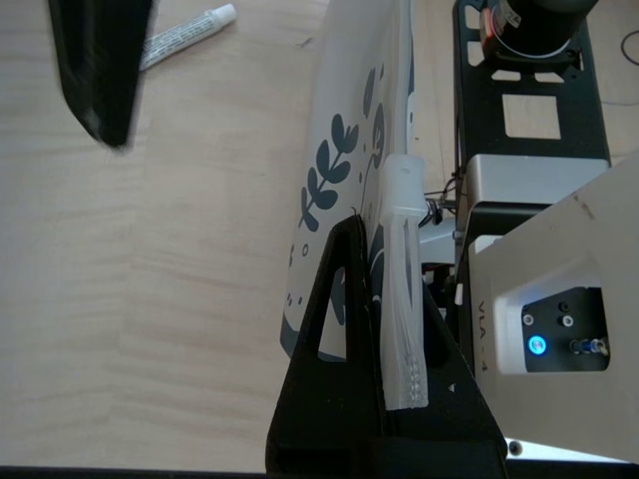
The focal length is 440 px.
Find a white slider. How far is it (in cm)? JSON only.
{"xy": [403, 189], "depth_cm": 8.3}
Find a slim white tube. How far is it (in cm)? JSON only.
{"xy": [184, 36], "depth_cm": 26.6}
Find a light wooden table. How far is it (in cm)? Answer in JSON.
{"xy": [32, 265], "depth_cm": 22.5}
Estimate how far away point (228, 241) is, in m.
0.237
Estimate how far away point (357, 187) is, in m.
0.132
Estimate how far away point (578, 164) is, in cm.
43.6
